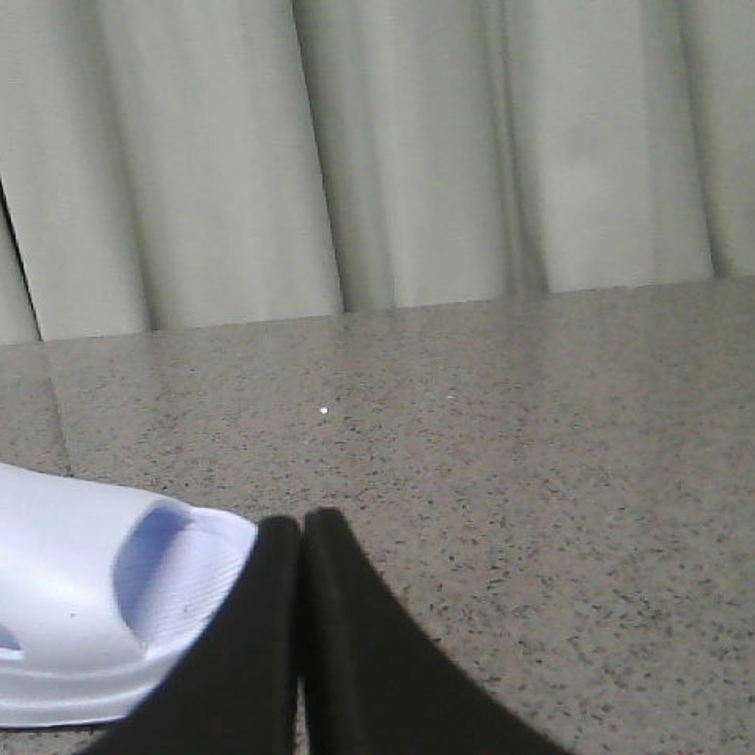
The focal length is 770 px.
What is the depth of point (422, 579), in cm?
28.5
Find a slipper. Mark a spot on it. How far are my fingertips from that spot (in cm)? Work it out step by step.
Where the fingertips would meet: pixel (307, 570), depth: about 11.7 cm
Slipper: pixel (16, 596), depth: about 23.5 cm
Ahead = object depth - fingertip depth = 23.5 - 11.7 = 11.8 cm
Right of the fingertips: about -8.8 cm
Down from the fingertips: about 4.0 cm
Distance = sqrt(ahead^2 + right^2 + down^2) = sqrt(11.8^2 + (-8.8)^2 + 4.0^2) = 15.3 cm
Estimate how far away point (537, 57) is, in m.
0.579
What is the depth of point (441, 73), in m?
0.578
